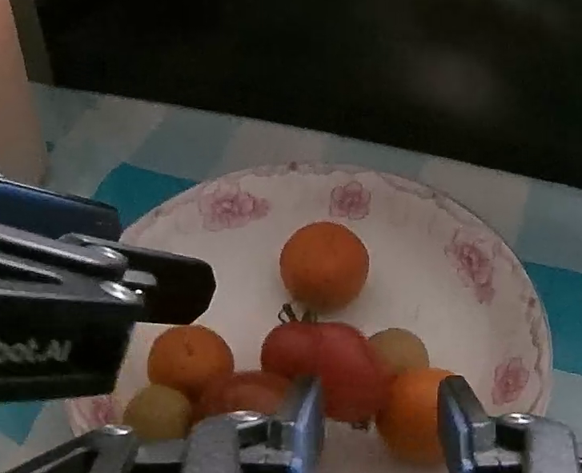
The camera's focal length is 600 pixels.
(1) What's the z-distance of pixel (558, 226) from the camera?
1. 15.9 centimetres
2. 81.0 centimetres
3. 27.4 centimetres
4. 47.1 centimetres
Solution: 3
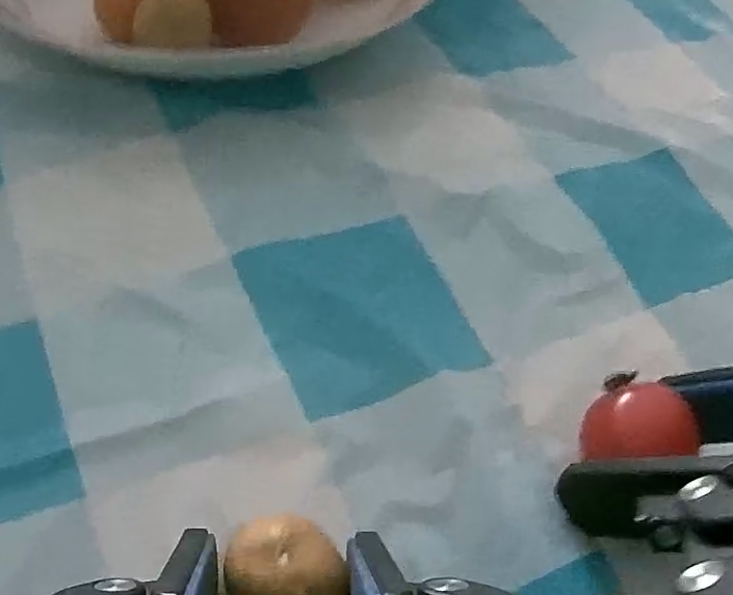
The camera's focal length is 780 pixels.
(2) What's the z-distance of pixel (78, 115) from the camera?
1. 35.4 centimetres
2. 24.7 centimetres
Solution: 2
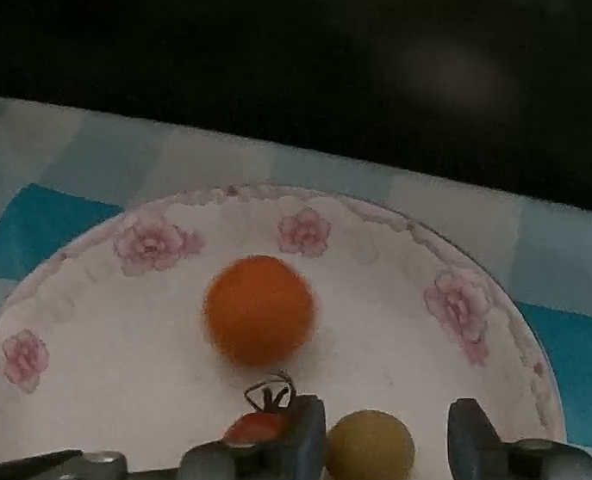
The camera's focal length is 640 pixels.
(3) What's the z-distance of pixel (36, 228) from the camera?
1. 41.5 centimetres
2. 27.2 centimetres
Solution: 2
